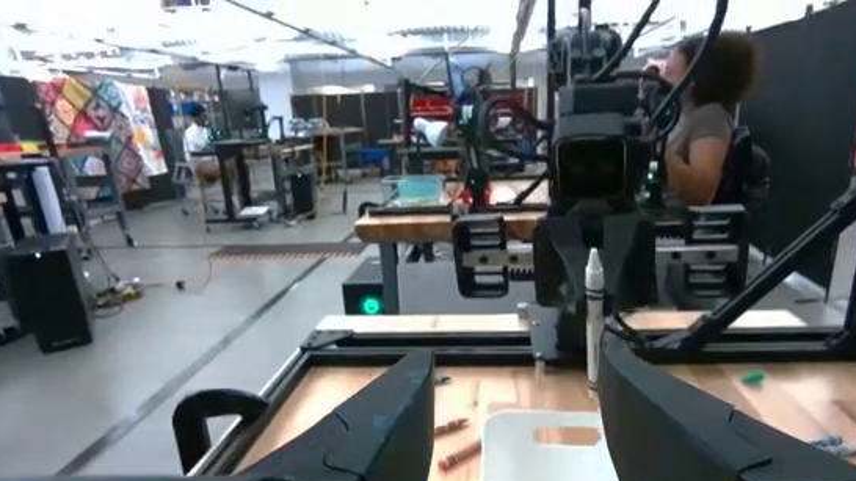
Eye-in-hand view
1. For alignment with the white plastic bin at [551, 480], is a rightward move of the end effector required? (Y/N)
Y
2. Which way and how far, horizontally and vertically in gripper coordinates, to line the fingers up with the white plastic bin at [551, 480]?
right 5.3 centimeters, down 24.7 centimeters
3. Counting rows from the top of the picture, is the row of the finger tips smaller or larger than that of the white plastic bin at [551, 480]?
smaller
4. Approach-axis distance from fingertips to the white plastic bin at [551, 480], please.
25.2 centimeters
